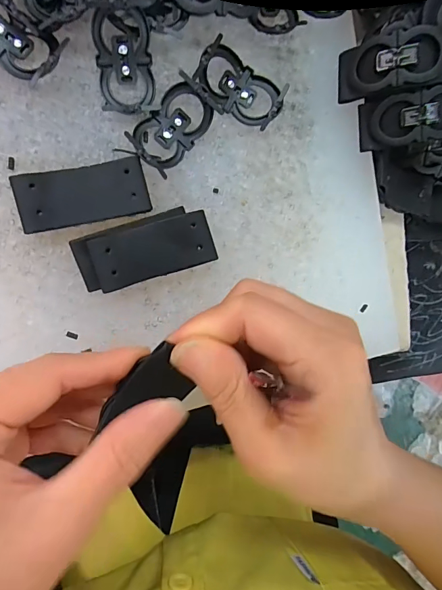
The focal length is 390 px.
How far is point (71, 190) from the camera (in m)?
0.181
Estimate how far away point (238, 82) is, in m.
0.198
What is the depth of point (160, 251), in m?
0.191
